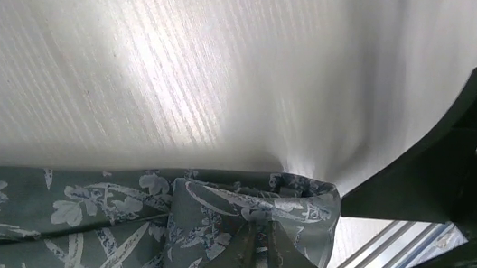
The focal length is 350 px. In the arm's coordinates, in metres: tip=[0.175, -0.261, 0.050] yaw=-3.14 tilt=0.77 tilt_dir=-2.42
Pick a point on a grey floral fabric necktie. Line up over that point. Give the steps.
Grey floral fabric necktie: at (51, 227)
Spot straight below the gripper: (212, 193)
Gap right in the picture: about -0.071 m
Gap up in the picture: about 0.009 m (as if seen from straight overhead; perspective puts the point's pixel below the landing spot)
Picture right, in the arm's axes = (cos(yaw), sin(yaw)) = (cos(-3.14), sin(-3.14)) = (-1.000, -0.002)
Picture up, in the arm's axes = (-sin(yaw), cos(yaw)) = (0.002, -1.000)
Move = gap right * picture right + gap up * picture up = -0.071 * (-1.000, -0.002) + 0.009 * (0.002, -1.000) = (0.071, -0.009) m
Target = tip + move = (0.175, -0.261) + (0.071, -0.009) = (0.246, -0.270) m
Distance to move = sqrt(0.071^2 + (-0.009)^2) = 0.072 m
Already lined up (within 0.02 m)? 0.072 >= 0.02, so no
